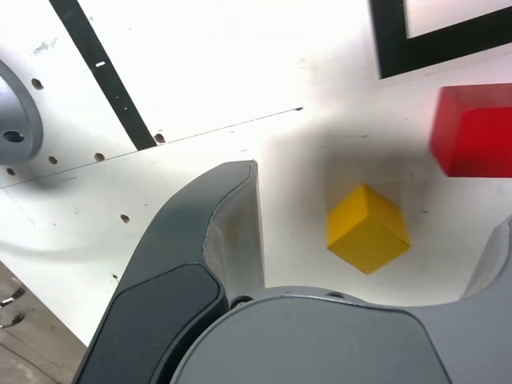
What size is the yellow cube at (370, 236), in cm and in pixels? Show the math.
Physical span: about 5.5 cm
Opposite edges: (340, 202), (391, 260)
Span in pixels = sqrt((391 - 340)^2 + (260 - 202)^2) = 77 px
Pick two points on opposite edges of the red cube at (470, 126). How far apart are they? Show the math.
Physical span: about 5.3 cm
Opposite edges: (470, 85), (470, 177)
Span in pixels = 177 - 85 = 92 px
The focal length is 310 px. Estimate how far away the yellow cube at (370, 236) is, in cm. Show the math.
Distance = focal length * physical span / span in pixels = 310 * 5.5 / 77 = 22.1 cm
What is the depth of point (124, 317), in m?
0.07
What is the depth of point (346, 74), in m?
0.19
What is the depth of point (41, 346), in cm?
239.7
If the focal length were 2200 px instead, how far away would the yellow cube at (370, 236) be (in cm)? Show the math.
Distance = focal length * physical span / span in pixels = 2200 * 5.5 / 77 = 157.1 cm
